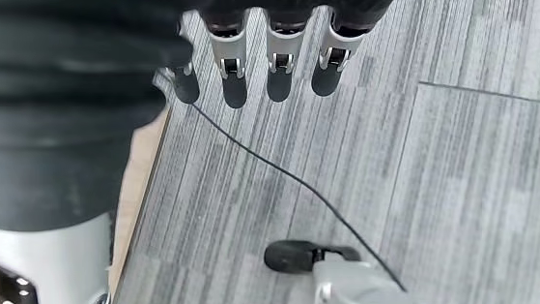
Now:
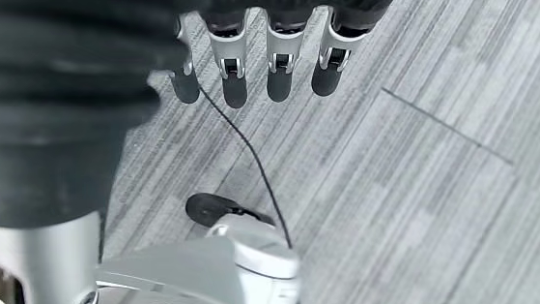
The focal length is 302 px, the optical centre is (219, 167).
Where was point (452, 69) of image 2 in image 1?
[485, 37]
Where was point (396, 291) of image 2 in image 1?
[517, 286]
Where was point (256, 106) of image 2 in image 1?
[298, 144]
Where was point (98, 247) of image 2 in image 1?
on the gripper
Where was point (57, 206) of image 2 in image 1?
on the gripper
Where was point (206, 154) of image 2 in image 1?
[266, 203]
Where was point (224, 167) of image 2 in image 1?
[287, 211]
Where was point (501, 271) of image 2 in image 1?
out of view
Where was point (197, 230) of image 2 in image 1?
[282, 280]
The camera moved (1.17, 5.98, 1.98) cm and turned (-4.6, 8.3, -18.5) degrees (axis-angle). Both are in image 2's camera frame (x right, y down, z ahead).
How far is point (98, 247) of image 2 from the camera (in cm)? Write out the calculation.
Same point in image 1: it moves with the camera, so can't triangulate
Depth by eye ≈ 7.7 cm
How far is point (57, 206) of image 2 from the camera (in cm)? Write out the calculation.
Same point in image 1: it moves with the camera, so can't triangulate
Depth by eye ≈ 6.0 cm
